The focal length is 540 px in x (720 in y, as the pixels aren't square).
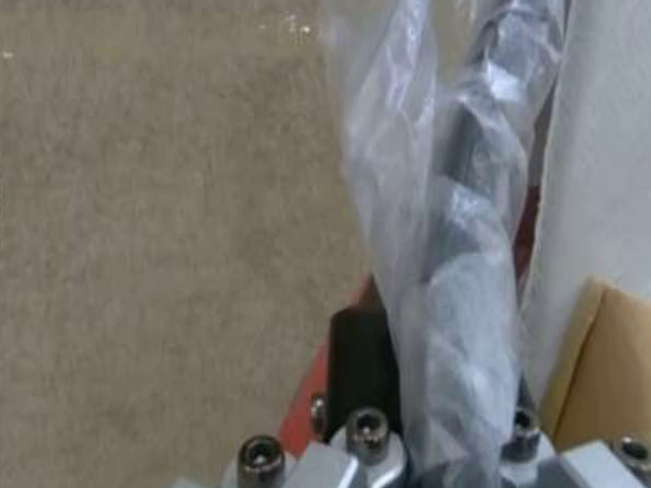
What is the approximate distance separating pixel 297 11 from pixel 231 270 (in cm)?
24.0

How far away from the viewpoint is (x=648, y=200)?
109 mm

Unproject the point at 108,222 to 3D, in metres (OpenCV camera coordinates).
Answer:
(-0.175, -0.012, 0.449)

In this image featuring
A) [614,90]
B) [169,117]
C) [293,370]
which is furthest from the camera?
[169,117]

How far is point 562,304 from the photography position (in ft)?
0.362

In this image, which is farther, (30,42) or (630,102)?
(30,42)

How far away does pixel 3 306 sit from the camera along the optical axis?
40.8 centimetres

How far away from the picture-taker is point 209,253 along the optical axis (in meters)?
0.455

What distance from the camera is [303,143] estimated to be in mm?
515

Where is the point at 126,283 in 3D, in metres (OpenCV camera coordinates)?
(-0.156, 0.024, 0.432)

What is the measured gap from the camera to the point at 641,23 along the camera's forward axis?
0.320ft

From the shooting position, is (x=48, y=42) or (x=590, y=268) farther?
(x=48, y=42)

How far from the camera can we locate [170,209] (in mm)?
463

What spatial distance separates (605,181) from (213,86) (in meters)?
0.456

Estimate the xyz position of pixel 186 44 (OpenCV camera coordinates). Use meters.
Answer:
(-0.131, -0.141, 0.533)

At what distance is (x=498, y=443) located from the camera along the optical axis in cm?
9.1

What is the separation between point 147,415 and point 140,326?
0.175ft

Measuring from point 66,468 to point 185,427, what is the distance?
0.266 ft

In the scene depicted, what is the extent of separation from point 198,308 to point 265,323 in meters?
0.054

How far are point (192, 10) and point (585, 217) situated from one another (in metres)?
0.511

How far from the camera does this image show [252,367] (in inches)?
16.72

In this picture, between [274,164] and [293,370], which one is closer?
[293,370]

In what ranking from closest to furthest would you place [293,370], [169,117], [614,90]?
[614,90]
[293,370]
[169,117]
